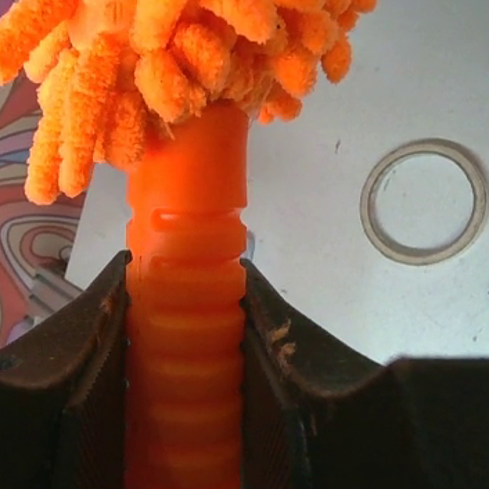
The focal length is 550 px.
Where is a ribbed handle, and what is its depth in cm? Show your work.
Location: (187, 193)
Edge pixels: (128, 315), (243, 317)
Span in the image = √((243 − 128)² + (317 − 315)²) = 115 px
Actual span ≈ 2.3 cm
Distance = focal length × actual span / span in the image = 550 × 2.3 / 115 = 11.0 cm
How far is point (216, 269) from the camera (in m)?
0.11
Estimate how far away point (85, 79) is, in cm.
9.2
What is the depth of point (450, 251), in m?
0.39
